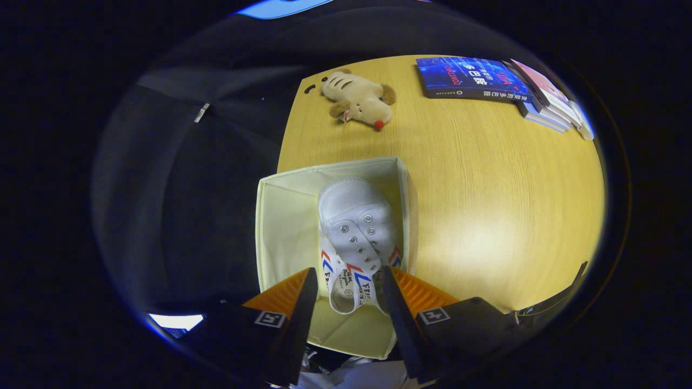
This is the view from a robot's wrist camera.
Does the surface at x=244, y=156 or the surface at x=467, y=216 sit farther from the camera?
the surface at x=244, y=156
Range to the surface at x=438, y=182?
293 mm
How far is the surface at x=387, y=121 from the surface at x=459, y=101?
186 mm
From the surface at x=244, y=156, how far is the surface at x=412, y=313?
902 mm
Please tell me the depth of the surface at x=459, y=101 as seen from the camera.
280 mm
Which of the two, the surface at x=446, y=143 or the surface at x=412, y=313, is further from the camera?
the surface at x=446, y=143
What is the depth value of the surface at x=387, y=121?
332 mm
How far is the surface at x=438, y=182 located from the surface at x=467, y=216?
90 mm
